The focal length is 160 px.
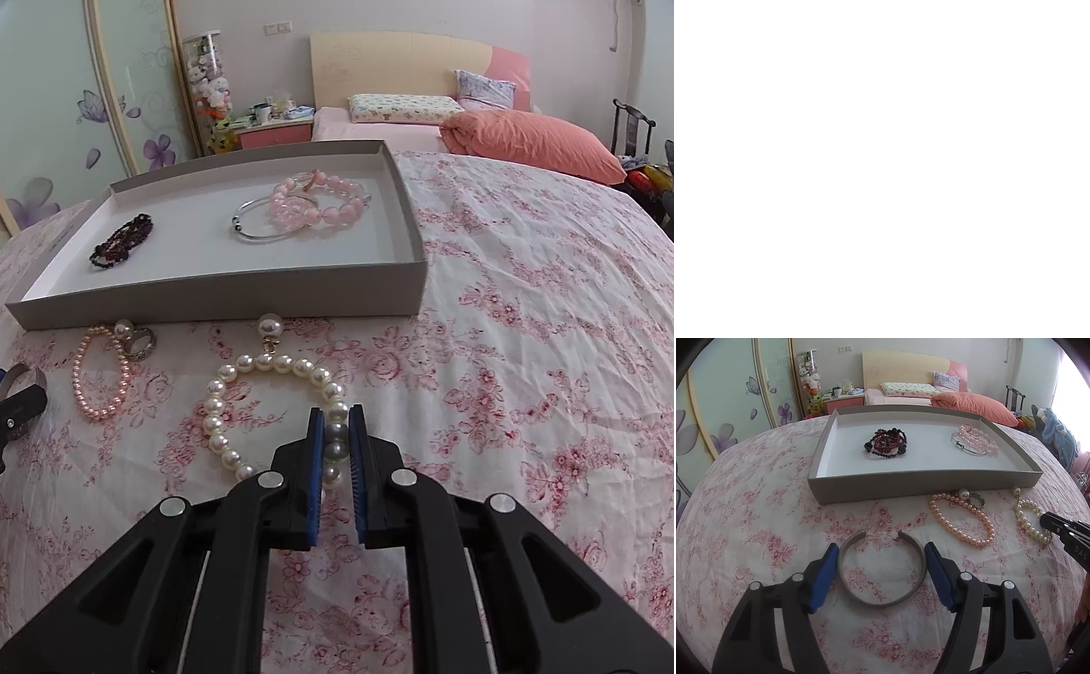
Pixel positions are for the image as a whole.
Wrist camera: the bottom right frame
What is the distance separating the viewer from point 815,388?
1.412 meters

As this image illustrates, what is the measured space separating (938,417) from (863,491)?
254mm

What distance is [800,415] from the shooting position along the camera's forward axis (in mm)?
1656

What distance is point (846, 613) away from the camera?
9.2 cm

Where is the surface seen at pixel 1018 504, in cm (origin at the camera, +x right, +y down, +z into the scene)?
(17.4, -0.2, 14.9)

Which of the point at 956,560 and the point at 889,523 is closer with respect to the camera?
the point at 956,560

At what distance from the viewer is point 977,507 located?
14.6 centimetres

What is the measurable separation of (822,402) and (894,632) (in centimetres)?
211.4

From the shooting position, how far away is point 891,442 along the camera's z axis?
0.706ft

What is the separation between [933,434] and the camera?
0.244 meters

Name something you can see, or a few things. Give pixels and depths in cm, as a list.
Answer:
- grey tray (921, 486): 14.6 cm
- metal cuff (881, 570): 11.3 cm

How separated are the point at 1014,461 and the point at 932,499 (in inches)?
8.53

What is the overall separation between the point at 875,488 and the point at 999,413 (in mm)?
1412

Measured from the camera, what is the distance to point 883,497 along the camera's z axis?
0.153 meters

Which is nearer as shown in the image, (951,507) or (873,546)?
(873,546)

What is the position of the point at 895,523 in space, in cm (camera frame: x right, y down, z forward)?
(1.2, 1.5, 13.9)

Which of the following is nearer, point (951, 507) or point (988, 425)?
point (951, 507)

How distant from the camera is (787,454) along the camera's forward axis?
21.7cm
